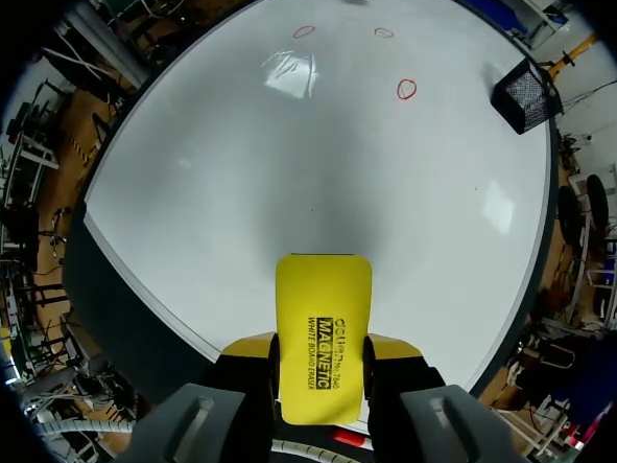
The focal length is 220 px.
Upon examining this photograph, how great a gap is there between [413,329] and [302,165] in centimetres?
18.4

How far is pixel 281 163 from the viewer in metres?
0.19

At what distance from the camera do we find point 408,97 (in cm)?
19.4

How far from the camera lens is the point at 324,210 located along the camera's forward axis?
18.6 centimetres

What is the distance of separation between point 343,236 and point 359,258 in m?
0.07

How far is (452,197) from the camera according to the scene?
18.4cm

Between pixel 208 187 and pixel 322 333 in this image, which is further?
pixel 208 187

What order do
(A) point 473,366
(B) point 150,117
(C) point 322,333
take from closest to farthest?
(C) point 322,333 → (A) point 473,366 → (B) point 150,117

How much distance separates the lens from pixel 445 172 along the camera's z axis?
0.19 meters

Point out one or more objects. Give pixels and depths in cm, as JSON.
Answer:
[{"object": "eraser", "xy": [322, 336], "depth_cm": 10.1}]

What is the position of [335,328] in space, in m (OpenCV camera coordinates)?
(0.013, 0.048, 0.101)

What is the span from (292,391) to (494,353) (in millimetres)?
259

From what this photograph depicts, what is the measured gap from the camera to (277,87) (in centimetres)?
19.8

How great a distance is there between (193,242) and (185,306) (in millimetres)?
64

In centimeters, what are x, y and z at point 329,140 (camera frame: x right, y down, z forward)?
(1.8, -8.4, 19.1)

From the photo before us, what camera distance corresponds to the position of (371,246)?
0.600ft

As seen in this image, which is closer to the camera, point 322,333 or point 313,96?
point 322,333

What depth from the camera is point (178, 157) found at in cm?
19.5
